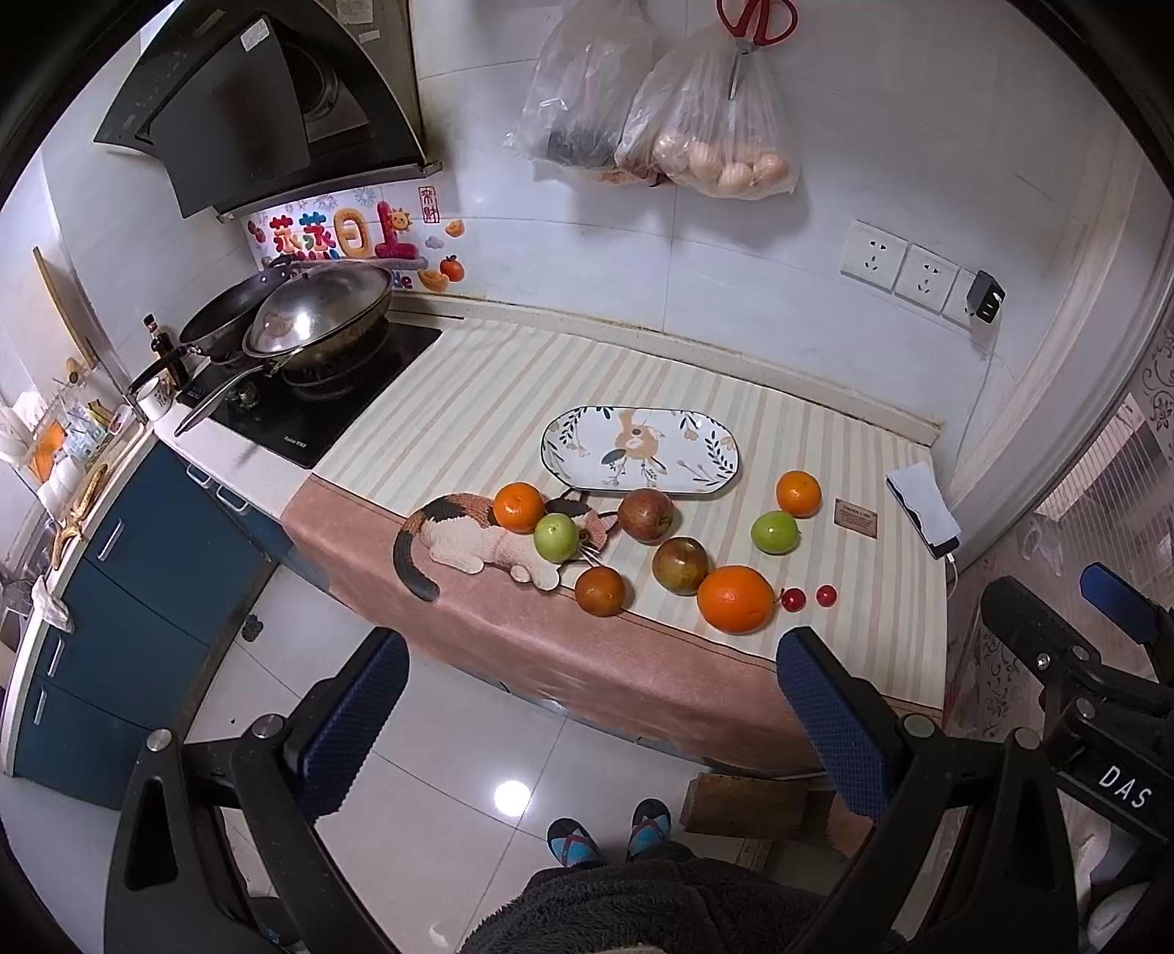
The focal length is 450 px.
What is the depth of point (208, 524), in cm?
99.7
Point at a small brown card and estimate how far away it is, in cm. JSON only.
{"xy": [855, 516], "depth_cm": 58.4}
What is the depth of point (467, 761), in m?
1.047
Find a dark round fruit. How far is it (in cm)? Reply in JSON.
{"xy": [601, 590], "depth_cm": 47.5}
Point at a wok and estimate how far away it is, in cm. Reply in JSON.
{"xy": [315, 315], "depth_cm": 62.3}
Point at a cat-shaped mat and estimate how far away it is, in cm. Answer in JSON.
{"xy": [477, 539], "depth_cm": 56.8}
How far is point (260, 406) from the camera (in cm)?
74.6
